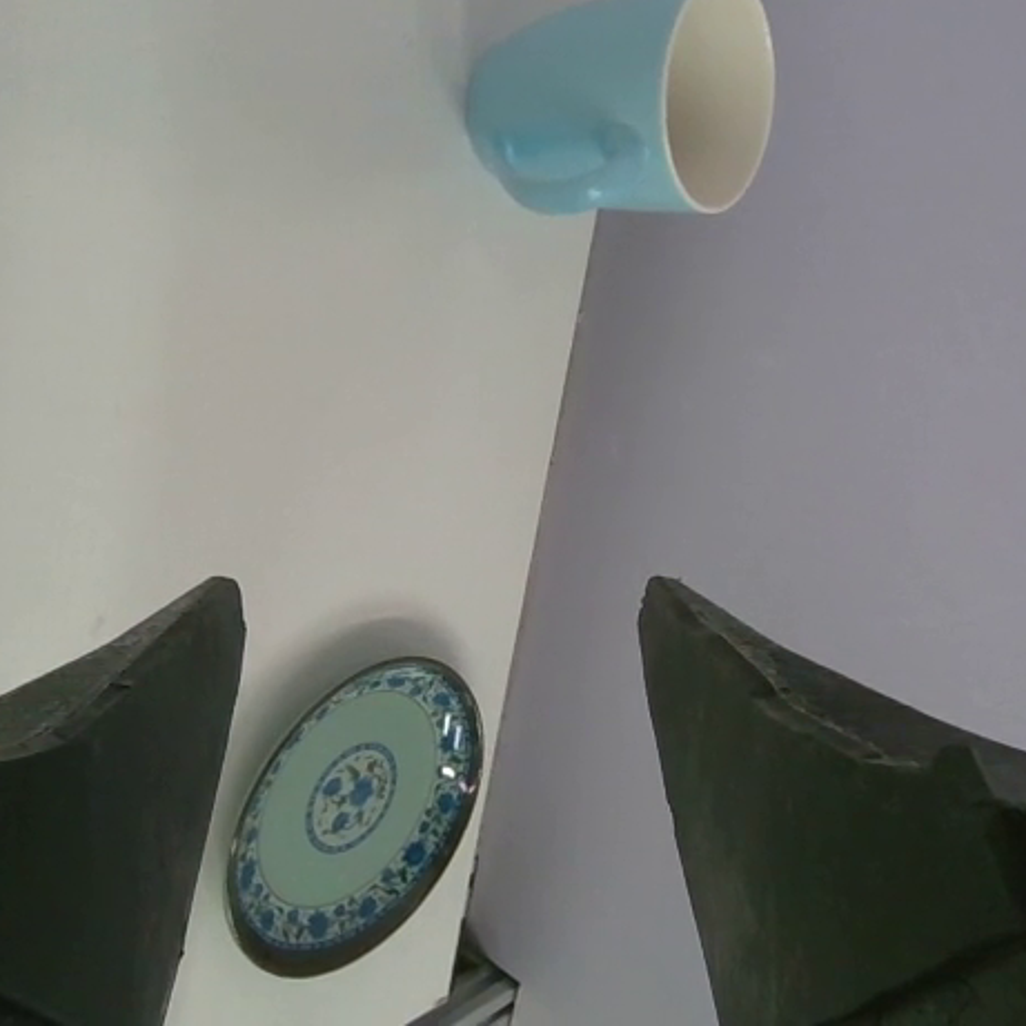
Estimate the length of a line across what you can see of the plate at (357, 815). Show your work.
Real size ~ 14.9 cm
Edges: (256, 959), (455, 672)
Size in the image = sqrt((455 - 256)**2 + (959 - 672)**2) = 349 px
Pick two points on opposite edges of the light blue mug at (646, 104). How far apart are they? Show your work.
Real size ~ 12.1 cm
Edges: (470, 136), (772, 82)
Size in the image = sqrt((772 - 470)**2 + (136 - 82)**2) = 307 px
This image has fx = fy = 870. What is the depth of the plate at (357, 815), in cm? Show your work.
Depth = focal length * real size / size in the image = 870 * 14.9 / 349 = 37.1 cm
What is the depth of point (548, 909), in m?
0.536
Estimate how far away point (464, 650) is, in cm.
44.8
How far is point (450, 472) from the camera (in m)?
0.411
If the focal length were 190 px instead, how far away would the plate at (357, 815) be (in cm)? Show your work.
Depth = focal length * real size / size in the image = 190 * 14.9 / 349 = 8.1 cm
